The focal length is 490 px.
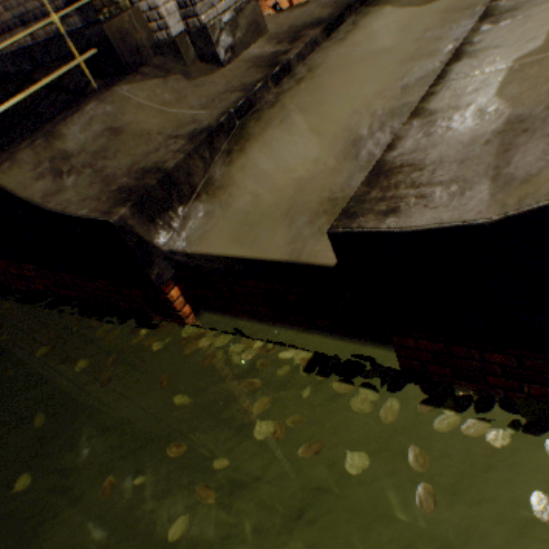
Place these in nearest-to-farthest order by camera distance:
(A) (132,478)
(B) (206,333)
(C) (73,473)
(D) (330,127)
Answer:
(D) (330,127)
(B) (206,333)
(A) (132,478)
(C) (73,473)

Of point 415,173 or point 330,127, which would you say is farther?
point 330,127

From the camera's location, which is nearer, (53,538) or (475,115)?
(475,115)

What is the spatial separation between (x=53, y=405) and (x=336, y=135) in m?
8.08

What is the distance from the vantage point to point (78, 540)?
7.39 m

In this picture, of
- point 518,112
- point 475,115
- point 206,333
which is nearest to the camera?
point 518,112

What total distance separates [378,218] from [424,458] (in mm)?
1249

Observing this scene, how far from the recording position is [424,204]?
2113mm

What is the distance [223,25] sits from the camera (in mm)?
4840

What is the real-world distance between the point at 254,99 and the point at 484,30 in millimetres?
1832

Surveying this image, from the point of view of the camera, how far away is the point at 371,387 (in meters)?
2.91

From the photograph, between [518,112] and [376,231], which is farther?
[518,112]

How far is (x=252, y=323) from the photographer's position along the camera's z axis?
153 inches

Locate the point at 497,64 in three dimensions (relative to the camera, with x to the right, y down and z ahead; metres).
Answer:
(1.29, -1.21, 2.91)

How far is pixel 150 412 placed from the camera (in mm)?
6693

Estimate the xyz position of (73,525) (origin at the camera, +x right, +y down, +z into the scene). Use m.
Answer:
(-3.14, 3.93, 7.60)

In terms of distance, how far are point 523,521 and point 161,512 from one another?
5.13 meters

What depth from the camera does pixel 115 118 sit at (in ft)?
14.4

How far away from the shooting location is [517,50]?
2922 mm

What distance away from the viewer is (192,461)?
6768mm

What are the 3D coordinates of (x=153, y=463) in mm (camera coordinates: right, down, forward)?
(-1810, 2849, 7338)

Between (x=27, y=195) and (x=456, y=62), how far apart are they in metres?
3.15

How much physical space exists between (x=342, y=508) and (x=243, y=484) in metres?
1.36
